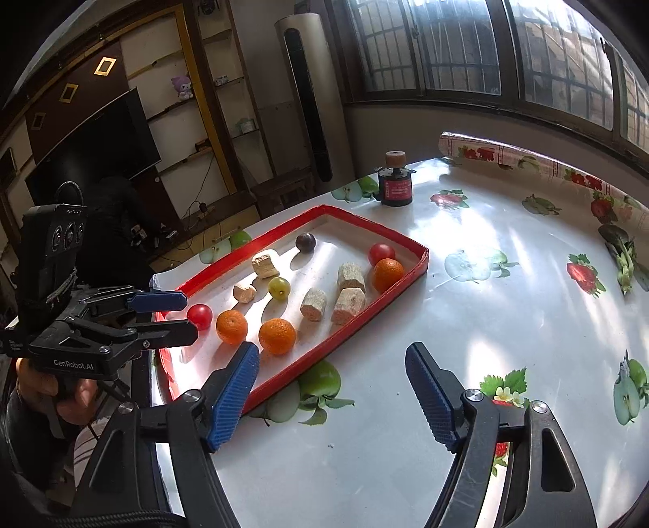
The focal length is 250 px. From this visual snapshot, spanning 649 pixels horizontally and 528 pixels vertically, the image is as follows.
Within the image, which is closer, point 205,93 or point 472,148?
point 472,148

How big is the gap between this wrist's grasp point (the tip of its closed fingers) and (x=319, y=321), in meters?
0.124

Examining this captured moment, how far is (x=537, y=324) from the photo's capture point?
0.187 m

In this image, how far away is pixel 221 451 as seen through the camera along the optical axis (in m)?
0.164

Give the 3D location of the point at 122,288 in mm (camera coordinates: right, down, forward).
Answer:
(-203, 8, 180)

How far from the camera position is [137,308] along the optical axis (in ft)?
0.579

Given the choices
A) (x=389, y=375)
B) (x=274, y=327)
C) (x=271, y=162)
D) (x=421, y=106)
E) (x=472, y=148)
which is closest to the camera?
(x=389, y=375)

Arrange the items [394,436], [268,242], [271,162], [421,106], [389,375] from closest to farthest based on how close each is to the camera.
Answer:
[394,436] → [389,375] → [268,242] → [421,106] → [271,162]

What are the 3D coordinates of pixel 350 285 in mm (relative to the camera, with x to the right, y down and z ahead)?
(20, 6, 255)

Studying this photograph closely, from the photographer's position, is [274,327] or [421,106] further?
[421,106]

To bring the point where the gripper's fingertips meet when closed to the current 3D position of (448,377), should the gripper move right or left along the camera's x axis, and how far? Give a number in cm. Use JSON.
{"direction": "right", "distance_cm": 4.5}

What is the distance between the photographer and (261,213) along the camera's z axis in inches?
67.62

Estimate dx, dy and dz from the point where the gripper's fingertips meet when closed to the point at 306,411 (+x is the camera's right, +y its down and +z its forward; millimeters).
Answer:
(-21, 72, 56)

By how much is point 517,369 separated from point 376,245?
200 mm

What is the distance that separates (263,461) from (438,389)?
0.521ft

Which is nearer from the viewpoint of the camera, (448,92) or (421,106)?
(448,92)

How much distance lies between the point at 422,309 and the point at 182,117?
2.160m

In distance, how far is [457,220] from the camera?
34.3cm

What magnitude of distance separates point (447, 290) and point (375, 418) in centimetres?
15.5

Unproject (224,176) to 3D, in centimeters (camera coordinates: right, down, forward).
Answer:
(-90.3, -87.0, 184.8)

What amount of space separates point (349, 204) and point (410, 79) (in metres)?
1.714

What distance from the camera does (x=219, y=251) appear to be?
14.94 inches

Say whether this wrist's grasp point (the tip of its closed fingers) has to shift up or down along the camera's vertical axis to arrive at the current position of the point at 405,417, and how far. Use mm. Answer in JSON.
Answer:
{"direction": "down", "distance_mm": 69}

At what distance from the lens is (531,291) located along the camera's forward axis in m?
0.218

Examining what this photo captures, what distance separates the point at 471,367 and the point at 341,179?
2.053 metres

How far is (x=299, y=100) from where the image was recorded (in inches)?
60.12

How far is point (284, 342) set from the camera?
8.58 inches
